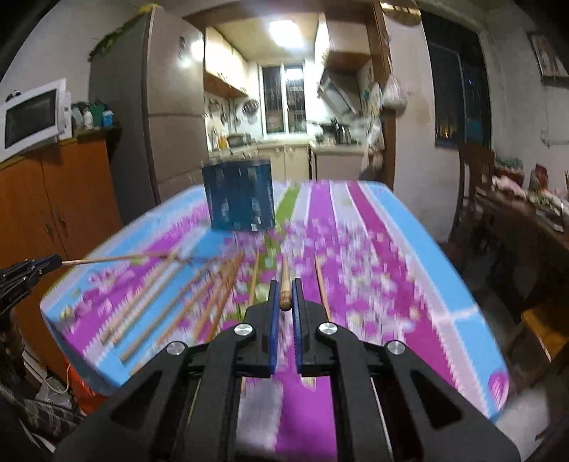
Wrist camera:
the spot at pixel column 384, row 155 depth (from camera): 142.7 centimeters
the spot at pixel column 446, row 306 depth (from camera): 21.2 centimeters
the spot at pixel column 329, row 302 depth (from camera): 25.0 centimeters
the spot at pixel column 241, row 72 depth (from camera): 252.7 centimeters
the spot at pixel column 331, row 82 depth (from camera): 188.3 centimeters
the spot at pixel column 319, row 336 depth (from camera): 7.0 centimeters
